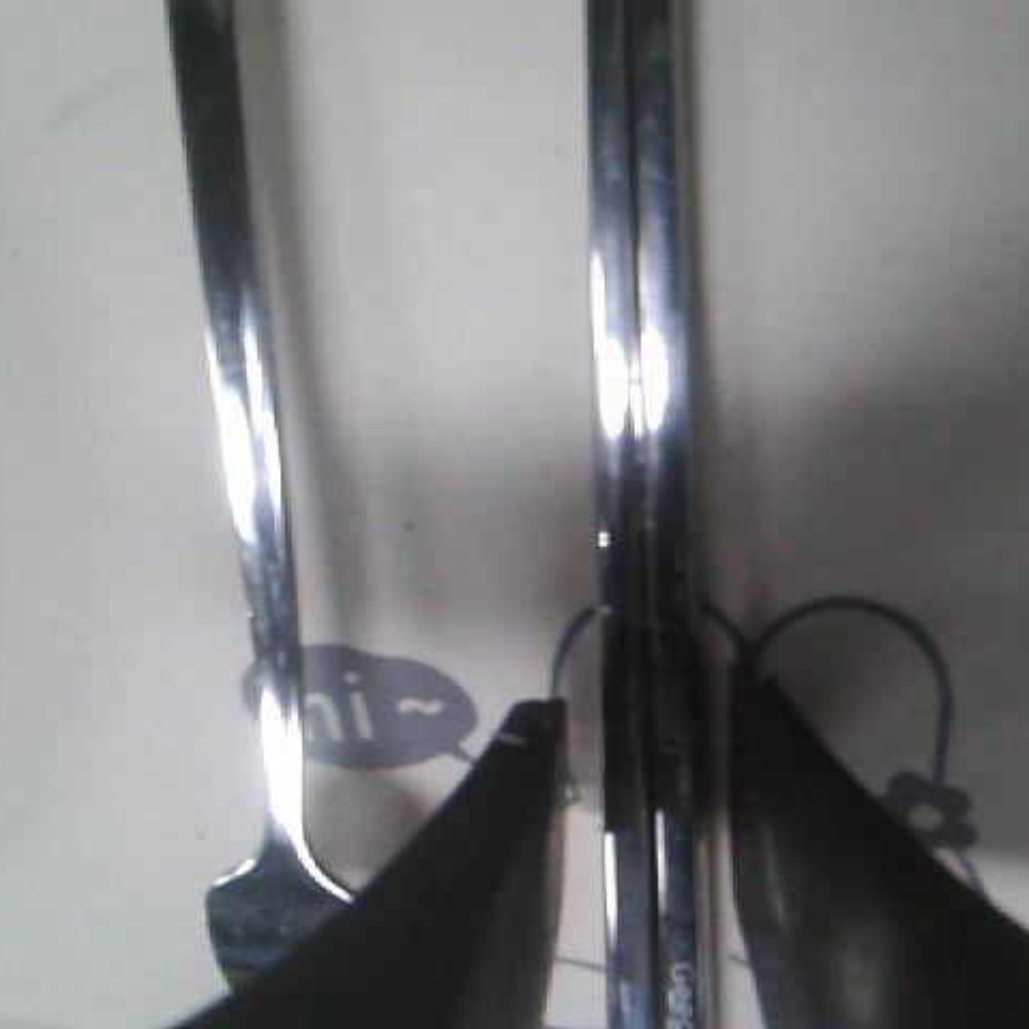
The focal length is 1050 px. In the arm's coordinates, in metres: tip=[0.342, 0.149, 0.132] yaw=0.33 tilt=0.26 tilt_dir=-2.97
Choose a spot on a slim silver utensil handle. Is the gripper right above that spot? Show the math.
Slim silver utensil handle: pixel (652, 744)
Spot straight below the gripper: (682, 729)
Offset right in the image ≈ -0.003 m
Offset up in the image ≈ -0.003 m
Image right, in the arm's axes = (cos(yaw), sin(yaw)) = (cos(0.33), sin(0.33)) = (0.946, 0.324)
Image up, in the arm's axes = (-sin(yaw), cos(yaw)) = (-0.324, 0.946)
Move = offset right × image right + offset up × image up = -0.003 × (0.946, 0.324) + (-0.003) × (-0.324, 0.946) = (-0.002, -0.004) m
Goal = tip + move = (0.342, 0.149) + (-0.002, -0.004) = (0.340, 0.145) m
Length of the move = √((-0.002)² + (-0.004)²) = 0.004 m
Lined up (within 0.02 m)? 0.004 < 0.02, so yes
